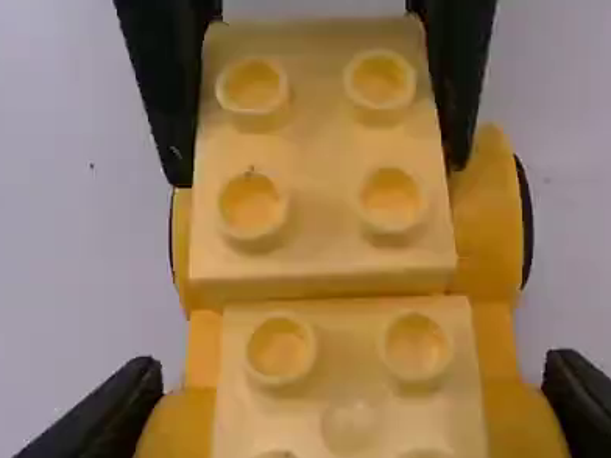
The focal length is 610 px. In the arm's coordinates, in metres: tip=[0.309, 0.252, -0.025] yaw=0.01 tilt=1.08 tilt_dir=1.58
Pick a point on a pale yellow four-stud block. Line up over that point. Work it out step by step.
Pale yellow four-stud block: at (324, 155)
Going straight down, the gripper lands at: (360, 389)
Offset right in the picture ≈ -0.005 m
Offset up in the picture ≈ 0.021 m
Picture right, in the arm's axes = (cos(yaw), sin(yaw)) = (cos(0.01), sin(0.01)) = (1.000, 0.010)
Picture up, in the arm's axes = (-sin(yaw), cos(yaw)) = (-0.010, 1.000)
Move = offset right × picture right + offset up × picture up = -0.005 × (1.000, 0.010) + 0.021 × (-0.010, 1.000) = (-0.005, 0.021) m
Target = tip + move = (0.309, 0.252) + (-0.005, 0.021) = (0.304, 0.273) m
Distance to move = √((-0.005)² + 0.021²) = 0.022 m
Lined up before the move (within 0.02 m)? 0.022 ≥ 0.02, so no
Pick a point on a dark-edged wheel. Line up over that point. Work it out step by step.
Dark-edged wheel: at (526, 223)
Going straight down, the gripper lands at: (360, 389)
Offset right in the picture ≈ 0.028 m
Offset up in the picture ≈ 0.025 m
Picture right, in the arm's axes = (cos(yaw), sin(yaw)) = (cos(0.01), sin(0.01)) = (1.000, 0.010)
Picture up, in the arm's axes = (-sin(yaw), cos(yaw)) = (-0.010, 1.000)
Move = offset right × picture right + offset up × picture up = 0.028 × (1.000, 0.010) + 0.025 × (-0.010, 1.000) = (0.028, 0.025) m
Target = tip + move = (0.309, 0.252) + (0.028, 0.025) = (0.337, 0.277) m
Distance to move = √(0.028² + 0.025²) = 0.038 m
Lined up before the move (within 0.02 m)? 0.038 ≥ 0.02, so no
